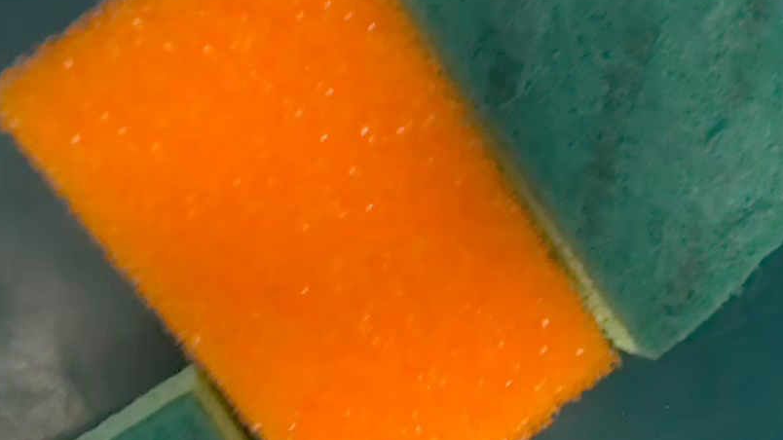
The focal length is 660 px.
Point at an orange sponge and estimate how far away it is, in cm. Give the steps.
Location: (242, 122)
Edges: (176, 334), (471, 119)
Apparent size = √((471 - 176)² + (334 - 119)²) = 365 px
Physical size ≈ 6.8 cm
Distance = focal length × physical size / apparent size = 660 × 6.8 / 365 = 12.3 cm
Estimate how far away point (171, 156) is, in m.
0.118
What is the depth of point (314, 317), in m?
0.128
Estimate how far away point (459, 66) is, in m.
0.129
